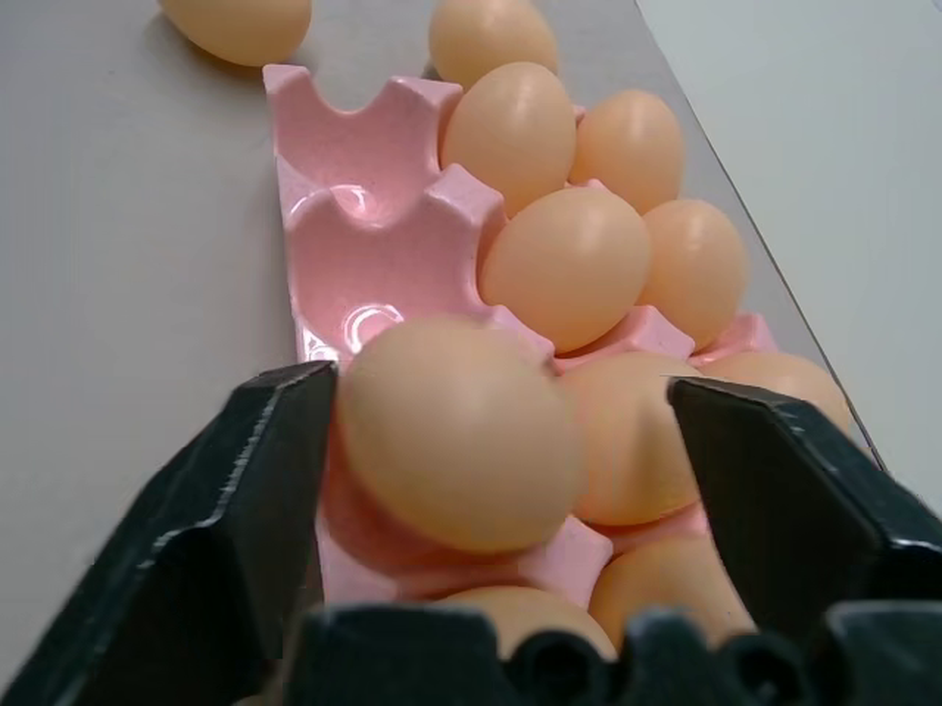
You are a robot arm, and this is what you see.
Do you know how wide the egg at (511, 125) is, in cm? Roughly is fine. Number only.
4

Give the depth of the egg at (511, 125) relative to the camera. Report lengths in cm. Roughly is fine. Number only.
16

